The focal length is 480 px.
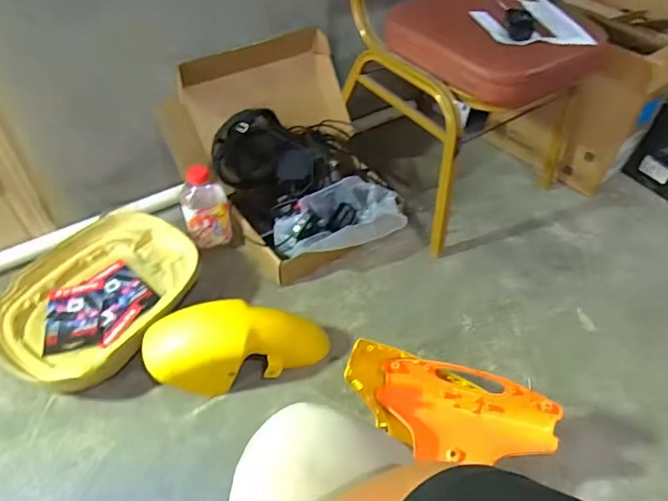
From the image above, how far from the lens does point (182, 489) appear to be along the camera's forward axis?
788mm

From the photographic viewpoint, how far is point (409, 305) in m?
1.060

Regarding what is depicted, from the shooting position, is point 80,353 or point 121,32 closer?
point 80,353

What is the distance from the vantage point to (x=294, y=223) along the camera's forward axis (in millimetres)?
1080

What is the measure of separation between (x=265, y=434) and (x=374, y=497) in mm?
124

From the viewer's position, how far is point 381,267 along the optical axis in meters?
1.116

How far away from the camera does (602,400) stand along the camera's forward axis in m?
0.919

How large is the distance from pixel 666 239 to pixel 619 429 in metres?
0.567

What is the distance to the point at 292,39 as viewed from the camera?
1.147 metres

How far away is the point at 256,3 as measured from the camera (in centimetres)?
116.7

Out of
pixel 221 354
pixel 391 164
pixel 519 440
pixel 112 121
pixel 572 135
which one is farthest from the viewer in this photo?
pixel 391 164

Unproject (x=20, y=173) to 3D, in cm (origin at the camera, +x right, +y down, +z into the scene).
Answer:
(-62.4, -15.5, 99.4)

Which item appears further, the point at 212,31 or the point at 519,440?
the point at 212,31

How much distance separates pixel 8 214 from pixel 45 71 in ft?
1.049

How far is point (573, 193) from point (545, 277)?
36.8 centimetres

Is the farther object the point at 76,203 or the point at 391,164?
the point at 391,164

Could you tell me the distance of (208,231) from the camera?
3.547 feet

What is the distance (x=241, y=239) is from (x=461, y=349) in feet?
1.812

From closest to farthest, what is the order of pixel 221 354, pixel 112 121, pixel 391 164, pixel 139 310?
1. pixel 221 354
2. pixel 139 310
3. pixel 112 121
4. pixel 391 164

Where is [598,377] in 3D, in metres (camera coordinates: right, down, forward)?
(0.537, 0.257, 0.941)

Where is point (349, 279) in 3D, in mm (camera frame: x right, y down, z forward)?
(37, 67, 1089)

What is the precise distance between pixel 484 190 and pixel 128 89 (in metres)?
0.955

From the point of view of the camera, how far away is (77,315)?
946 millimetres
